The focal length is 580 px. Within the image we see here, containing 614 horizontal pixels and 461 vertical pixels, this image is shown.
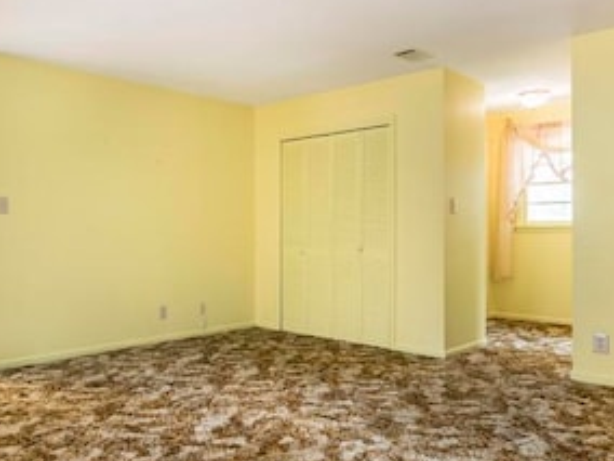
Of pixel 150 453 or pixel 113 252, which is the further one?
pixel 113 252

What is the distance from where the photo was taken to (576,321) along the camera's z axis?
4.60 metres

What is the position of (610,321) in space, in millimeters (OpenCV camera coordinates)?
(1944, 609, 4511)

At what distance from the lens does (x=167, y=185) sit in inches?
211

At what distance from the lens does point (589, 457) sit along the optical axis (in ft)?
10.0

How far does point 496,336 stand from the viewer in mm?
6210

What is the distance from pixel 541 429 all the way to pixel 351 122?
310 centimetres

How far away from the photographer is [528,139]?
716 centimetres

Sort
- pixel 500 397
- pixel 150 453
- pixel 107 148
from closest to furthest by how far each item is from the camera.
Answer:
pixel 150 453, pixel 500 397, pixel 107 148

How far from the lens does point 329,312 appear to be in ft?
19.0

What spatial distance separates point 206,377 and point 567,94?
453cm

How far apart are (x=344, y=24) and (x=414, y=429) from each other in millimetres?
2453

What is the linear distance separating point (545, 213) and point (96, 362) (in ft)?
17.1

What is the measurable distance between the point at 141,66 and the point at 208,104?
4.31ft

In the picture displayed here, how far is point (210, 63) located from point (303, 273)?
2351 mm

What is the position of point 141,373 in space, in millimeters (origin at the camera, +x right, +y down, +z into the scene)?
(-1213, 1039, 4091)

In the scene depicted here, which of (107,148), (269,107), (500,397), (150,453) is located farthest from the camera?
(269,107)

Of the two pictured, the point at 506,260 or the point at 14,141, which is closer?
the point at 14,141

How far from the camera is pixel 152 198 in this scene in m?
5.19

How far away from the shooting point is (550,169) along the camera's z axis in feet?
23.4

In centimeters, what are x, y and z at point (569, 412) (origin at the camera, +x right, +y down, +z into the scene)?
(143, 104, 380)

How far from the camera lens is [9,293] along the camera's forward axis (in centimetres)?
404

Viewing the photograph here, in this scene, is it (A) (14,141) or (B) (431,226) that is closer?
(A) (14,141)
